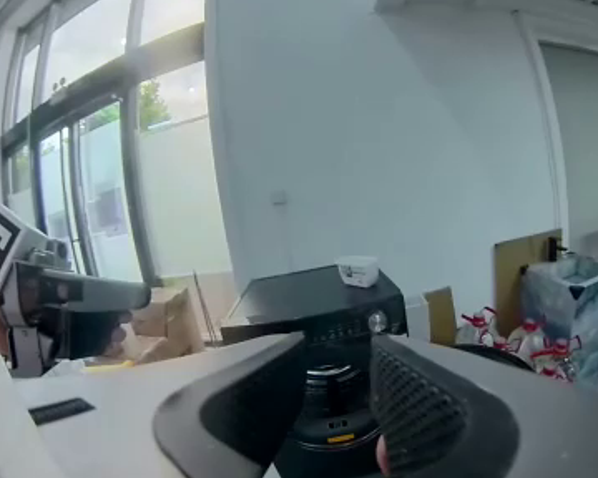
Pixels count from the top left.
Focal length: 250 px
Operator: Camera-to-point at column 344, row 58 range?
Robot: 1.33 m
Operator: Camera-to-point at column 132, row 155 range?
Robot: 1.98 m
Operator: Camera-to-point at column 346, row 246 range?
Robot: 1.55 m
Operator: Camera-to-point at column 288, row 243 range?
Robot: 1.59 m
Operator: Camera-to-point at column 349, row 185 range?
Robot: 1.47 m
